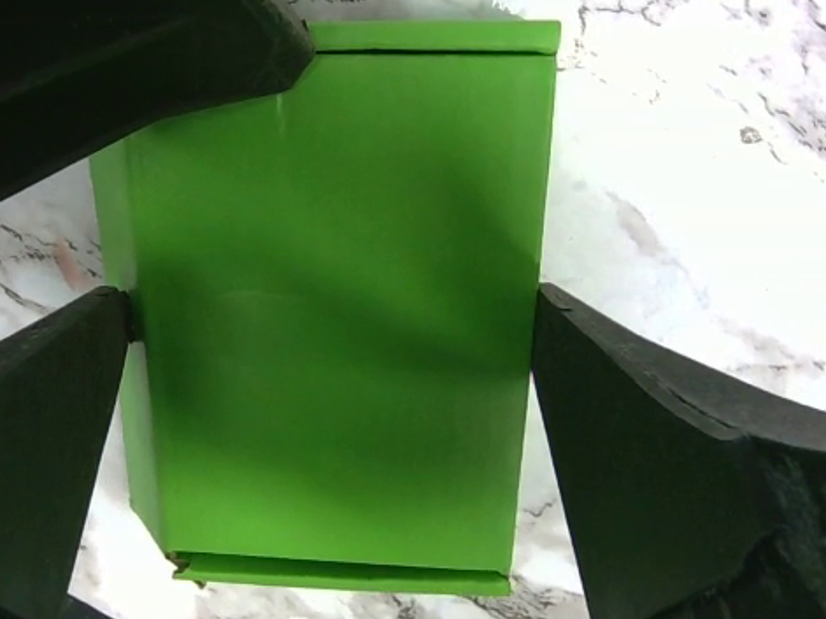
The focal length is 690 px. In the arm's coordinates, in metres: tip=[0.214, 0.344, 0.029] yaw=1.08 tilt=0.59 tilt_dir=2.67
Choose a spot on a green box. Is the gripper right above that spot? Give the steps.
Green box: at (321, 244)
Where the gripper would land: (323, 303)
Offset right in the picture ≈ 0.001 m
Offset up in the picture ≈ 0.015 m
Picture right, in the arm's axes = (cos(yaw), sin(yaw)) = (cos(1.08), sin(1.08)) = (0.471, 0.882)
Picture up, in the arm's axes = (-sin(yaw), cos(yaw)) = (-0.882, 0.471)
Move = offset right × picture right + offset up × picture up = 0.001 × (0.471, 0.882) + 0.015 × (-0.882, 0.471) = (-0.013, 0.008) m
Goal = tip + move = (0.214, 0.344) + (-0.013, 0.008) = (0.201, 0.352) m
Length of the move = √((-0.013)² + 0.008²) = 0.015 m
Lined up (within 0.02 m)? 0.015 < 0.02, so yes
